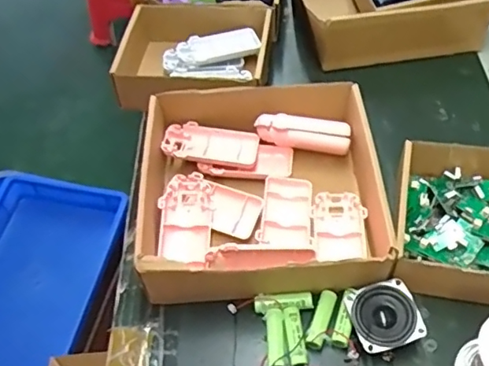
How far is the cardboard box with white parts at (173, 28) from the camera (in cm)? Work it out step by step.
Endpoints: (112, 60), (267, 60)
Real size ≈ 18.6 cm
Size in pixels = 267 - 112 = 155 px
Focal length ≈ 540 px
Depth = focal length · real size / size in pixels = 540 · 18.6 / 155 = 64.8 cm
